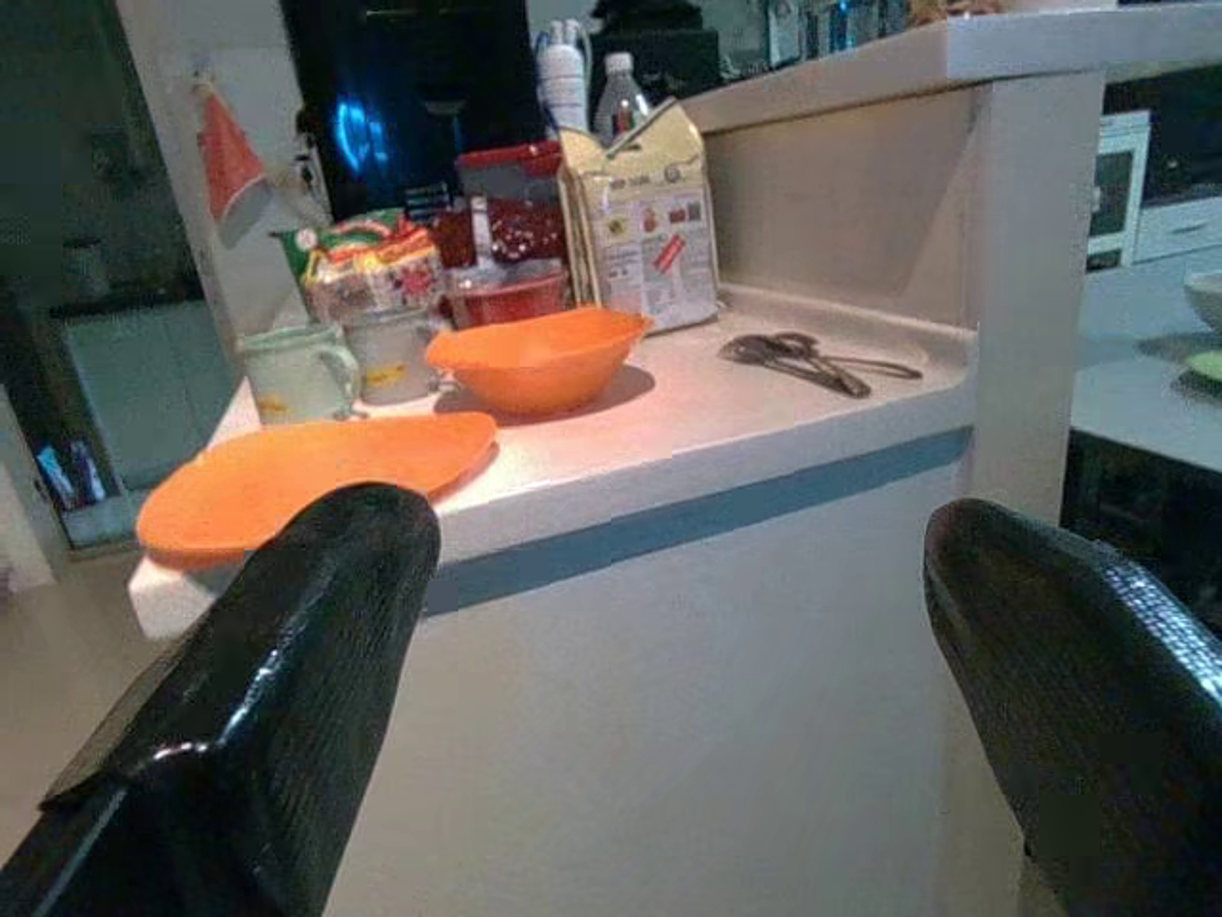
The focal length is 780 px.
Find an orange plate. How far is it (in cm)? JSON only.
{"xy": [314, 478], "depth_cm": 52.3}
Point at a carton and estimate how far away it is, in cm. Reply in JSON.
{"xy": [650, 220], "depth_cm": 80.7}
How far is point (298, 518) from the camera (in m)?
0.085
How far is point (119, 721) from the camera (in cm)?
6.0
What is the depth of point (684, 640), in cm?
57.0
